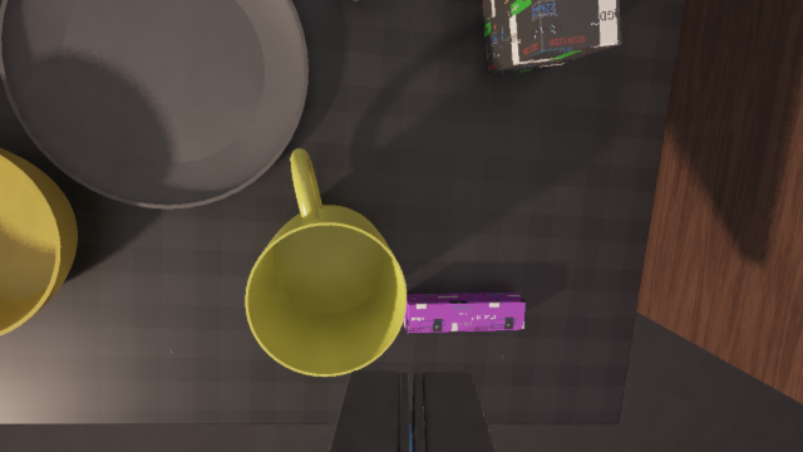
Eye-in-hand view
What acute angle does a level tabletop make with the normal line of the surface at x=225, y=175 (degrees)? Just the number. 69
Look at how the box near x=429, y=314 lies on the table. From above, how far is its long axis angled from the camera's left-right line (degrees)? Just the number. 1
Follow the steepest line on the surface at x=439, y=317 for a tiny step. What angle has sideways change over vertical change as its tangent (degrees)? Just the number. 90
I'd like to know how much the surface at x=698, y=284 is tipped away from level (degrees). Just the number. 90
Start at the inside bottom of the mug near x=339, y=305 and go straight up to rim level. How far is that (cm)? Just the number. 9.6
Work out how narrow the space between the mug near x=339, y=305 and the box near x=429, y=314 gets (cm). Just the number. 2.0
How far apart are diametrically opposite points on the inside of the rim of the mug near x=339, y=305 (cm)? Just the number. 8.7
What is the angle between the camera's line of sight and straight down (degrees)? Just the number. 12
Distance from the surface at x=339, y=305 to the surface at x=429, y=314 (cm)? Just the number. 7.0
